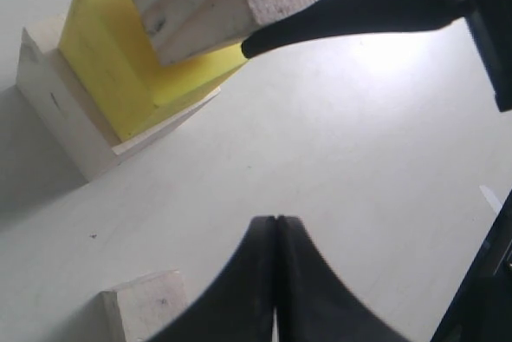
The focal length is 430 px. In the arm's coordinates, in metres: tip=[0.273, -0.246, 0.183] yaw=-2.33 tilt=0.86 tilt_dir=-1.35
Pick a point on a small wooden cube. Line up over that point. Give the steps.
Small wooden cube: at (141, 305)
Going straight down, the gripper lands at: (110, 264)
Offset right in the picture ≈ 0.011 m
Offset up in the picture ≈ -0.024 m
Picture right, in the arm's axes = (cos(yaw), sin(yaw)) = (cos(-2.33), sin(-2.33)) = (-0.688, -0.725)
Picture up, in the arm's axes = (-sin(yaw), cos(yaw)) = (0.725, -0.688)
Move = offset right × picture right + offset up × picture up = 0.011 × (-0.688, -0.725) + (-0.024) × (0.725, -0.688) = (-0.025, 0.009) m
Goal = tip + move = (0.273, -0.246) + (-0.025, 0.009) = (0.248, -0.237) m
Distance to move = √((-0.025)² + 0.009²) = 0.027 m
Lined up to begin with (within 0.02 m)? 0.027 ≥ 0.02, so no
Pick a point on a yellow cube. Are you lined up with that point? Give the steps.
Yellow cube: at (105, 44)
Going straight down, the gripper lands at: (110, 264)
Offset right in the picture ≈ -0.042 m
Offset up in the picture ≈ 0.087 m
Picture right, in the arm's axes = (cos(yaw), sin(yaw)) = (cos(-2.33), sin(-2.33)) = (-0.688, -0.725)
Picture up, in the arm's axes = (-sin(yaw), cos(yaw)) = (0.725, -0.688)
Move = offset right × picture right + offset up × picture up = -0.042 × (-0.688, -0.725) + 0.087 × (0.725, -0.688) = (0.092, -0.029) m
Goal = tip + move = (0.273, -0.246) + (0.092, -0.029) = (0.365, -0.275) m
Distance to move = √(0.092² + (-0.029)²) = 0.096 m
Lined up (within 0.02 m)? 0.096 ≥ 0.02, so no
